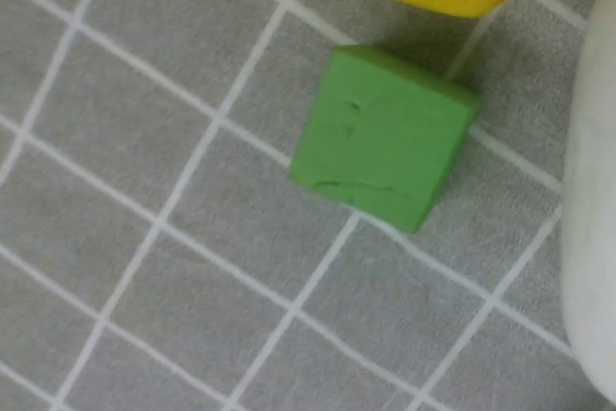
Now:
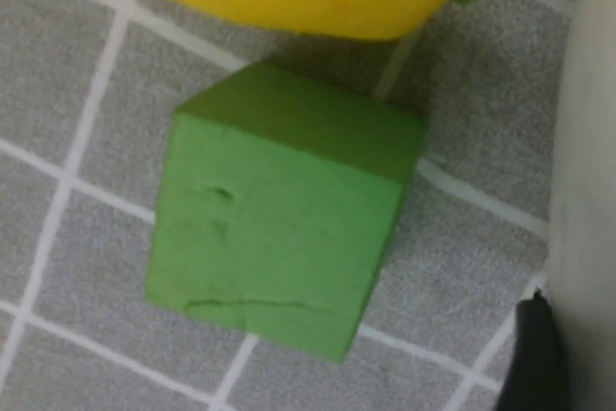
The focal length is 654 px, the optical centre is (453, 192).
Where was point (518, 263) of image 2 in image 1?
[534, 210]
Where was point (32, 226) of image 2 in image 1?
[184, 153]
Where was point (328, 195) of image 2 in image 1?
[421, 112]
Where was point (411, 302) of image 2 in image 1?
[453, 233]
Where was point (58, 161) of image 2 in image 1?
[215, 105]
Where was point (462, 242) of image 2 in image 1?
[495, 188]
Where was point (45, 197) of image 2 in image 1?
[200, 130]
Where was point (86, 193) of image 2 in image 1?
[230, 130]
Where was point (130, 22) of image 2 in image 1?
[287, 12]
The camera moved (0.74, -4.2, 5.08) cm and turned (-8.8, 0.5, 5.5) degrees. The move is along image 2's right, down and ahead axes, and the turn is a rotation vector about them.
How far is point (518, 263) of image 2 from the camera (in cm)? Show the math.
Same point in image 1: (534, 210)
Lens distortion: small
With the camera's turn undone = (534, 210) rotated by (8.8, -0.5, -5.5) degrees = (525, 102)
Disparity in y = 102 - 263 = -161 px
Pixels from centre = 102 - 192 = -90 px
Depth = (focal length · move down - pixels from centre · move ahead) / disparity = (654 · (-4.2) - (-90) · 5.08) / (-161) = (-2746.8 - (-457.2)) / (-161) = -2289.6 / (-161) = 14.2 cm
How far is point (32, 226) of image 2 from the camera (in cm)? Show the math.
Same point in image 1: (184, 153)
Lens distortion: small
With the camera's turn undone = (184, 153) rotated by (8.8, -0.5, -5.5) degrees = (165, 77)
Disparity in y = 77 - 226 = -149 px
Pixels from centre = 77 - 192 = -115 px
Depth = (focal length · move down - pixels from centre · move ahead) / disparity = (654 · (-4.2) - (-115) · 5.08) / (-149) = (-2746.8 - (-584.2)) / (-149) = -2162.6 / (-149) = 14.5 cm
